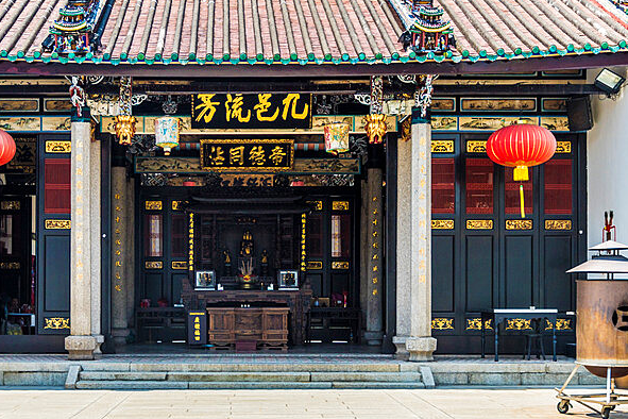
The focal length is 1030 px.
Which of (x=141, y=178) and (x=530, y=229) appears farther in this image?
(x=141, y=178)

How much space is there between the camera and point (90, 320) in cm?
1385

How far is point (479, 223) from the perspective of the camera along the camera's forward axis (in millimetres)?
14948

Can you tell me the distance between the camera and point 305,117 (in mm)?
14381

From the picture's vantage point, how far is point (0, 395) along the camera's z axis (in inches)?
485

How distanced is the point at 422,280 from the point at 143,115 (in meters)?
4.47

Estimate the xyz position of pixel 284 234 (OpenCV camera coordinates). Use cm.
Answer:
(-54, 45, 1852)

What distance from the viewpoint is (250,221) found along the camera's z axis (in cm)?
1857

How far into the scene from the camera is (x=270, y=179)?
18324 millimetres

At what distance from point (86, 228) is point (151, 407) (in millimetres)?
3446

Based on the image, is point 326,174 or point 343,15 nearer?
point 343,15

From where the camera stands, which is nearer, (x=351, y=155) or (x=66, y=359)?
(x=66, y=359)

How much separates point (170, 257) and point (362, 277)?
3.40 metres

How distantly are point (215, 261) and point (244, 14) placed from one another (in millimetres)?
5063

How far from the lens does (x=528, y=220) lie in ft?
49.3

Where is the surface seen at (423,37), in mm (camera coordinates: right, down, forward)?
(1414, -2223, 13373)

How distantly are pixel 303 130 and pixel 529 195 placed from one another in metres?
3.40

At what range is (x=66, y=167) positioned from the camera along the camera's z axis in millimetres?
14459

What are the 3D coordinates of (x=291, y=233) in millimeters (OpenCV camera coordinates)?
(-404, 427, 18533)

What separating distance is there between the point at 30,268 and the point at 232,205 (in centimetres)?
461

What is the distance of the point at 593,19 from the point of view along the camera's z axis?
563 inches
